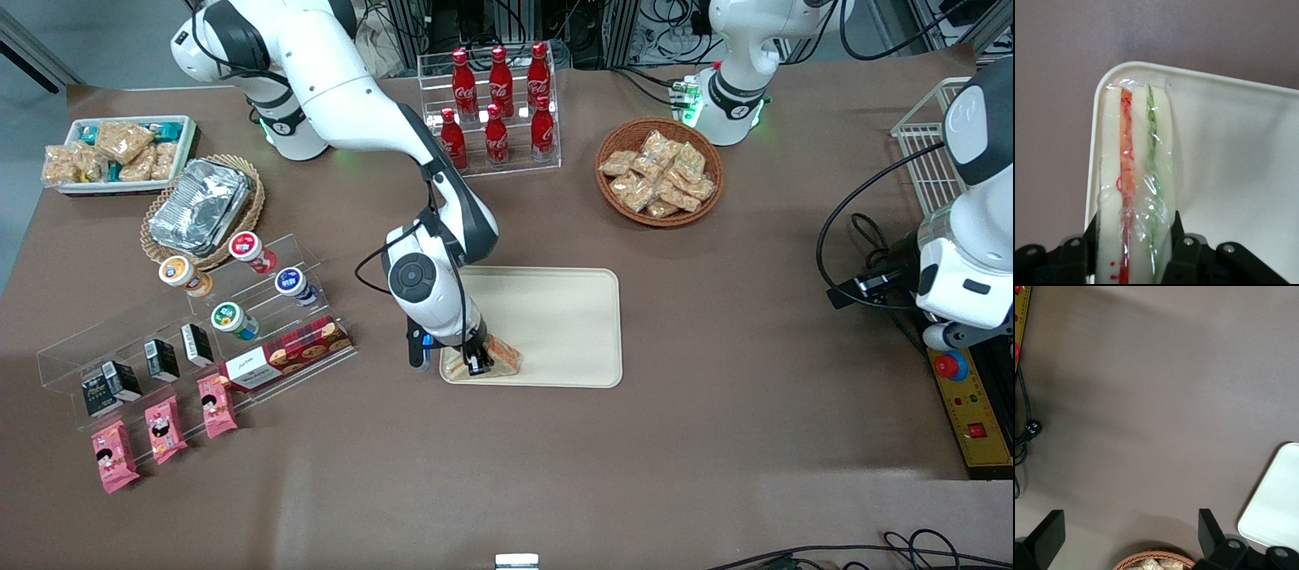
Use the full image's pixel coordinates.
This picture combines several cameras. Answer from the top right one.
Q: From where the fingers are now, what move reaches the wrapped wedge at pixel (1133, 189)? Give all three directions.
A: 0.1cm left, then 3.0cm up, then 2.3cm back
